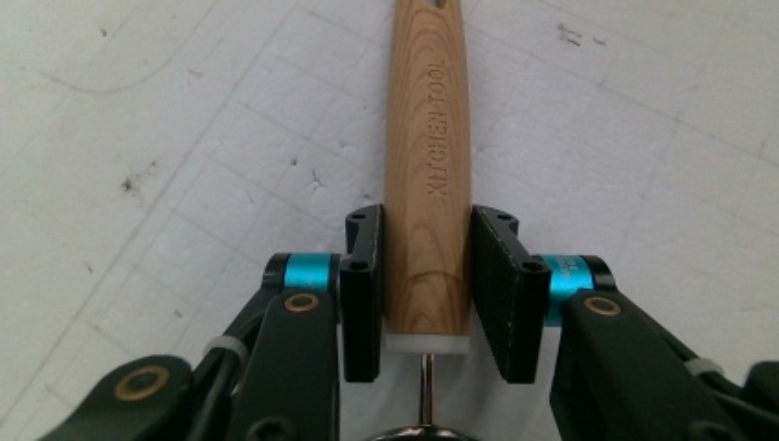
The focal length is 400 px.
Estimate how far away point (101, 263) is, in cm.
11.2
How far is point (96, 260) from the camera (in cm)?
11.3
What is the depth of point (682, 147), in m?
0.113
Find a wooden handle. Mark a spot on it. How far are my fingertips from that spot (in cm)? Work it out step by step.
Where the fingertips would meet: at (425, 243), depth ≈ 11.2 cm
Wooden handle: at (429, 122), depth ≈ 8.8 cm
Forward = object depth - fingertip depth = 8.8 - 11.2 = -2.4 cm
Right of the fingertips ≈ -0.2 cm
Down from the fingertips ≈ -2.8 cm
Total distance = √(forward² + right² + down²) = √((-2.4)² + (-0.2)² + (-2.8)²) = 3.7 cm
